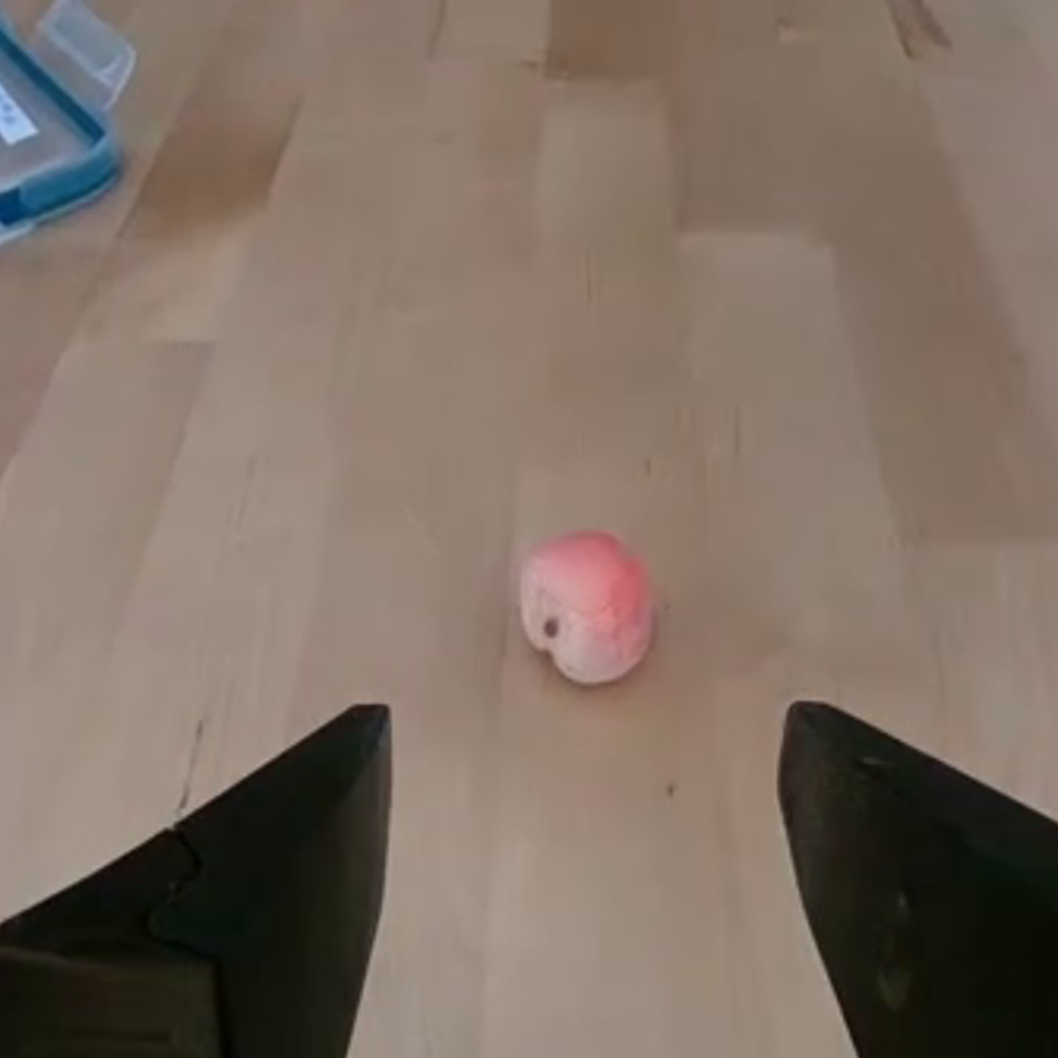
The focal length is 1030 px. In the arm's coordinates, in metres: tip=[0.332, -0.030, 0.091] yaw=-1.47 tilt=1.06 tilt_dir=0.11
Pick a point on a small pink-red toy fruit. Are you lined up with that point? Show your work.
Small pink-red toy fruit: at (585, 595)
Spot straight below the gripper: (551, 1040)
Error right in the image: about 0.010 m
Error up in the image: about 0.081 m
Image right, in the arm's axes = (cos(yaw), sin(yaw)) = (cos(-1.47), sin(-1.47)) = (0.101, -0.995)
Image up, in the arm's axes = (-sin(yaw), cos(yaw)) = (0.995, 0.101)
Move = error right * image right + error up * image up = 0.010 * (0.101, -0.995) + 0.081 * (0.995, 0.101) = (0.082, -0.002) m
New position = tip + move = (0.332, -0.030) + (0.082, -0.002) = (0.414, -0.032) m
Length of the move = sqrt(0.082^2 + (-0.002)^2) = 0.082 m
Lined up (within 0.02 m)? 0.082 >= 0.02, so no
